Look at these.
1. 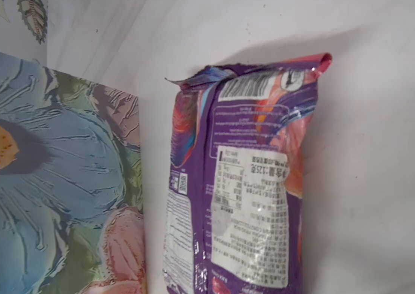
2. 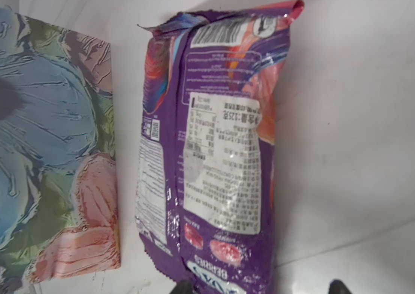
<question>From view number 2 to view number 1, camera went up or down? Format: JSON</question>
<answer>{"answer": "up"}</answer>
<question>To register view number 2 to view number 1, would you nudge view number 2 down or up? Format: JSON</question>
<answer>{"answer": "down"}</answer>
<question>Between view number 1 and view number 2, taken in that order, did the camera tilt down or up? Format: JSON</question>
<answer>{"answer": "down"}</answer>
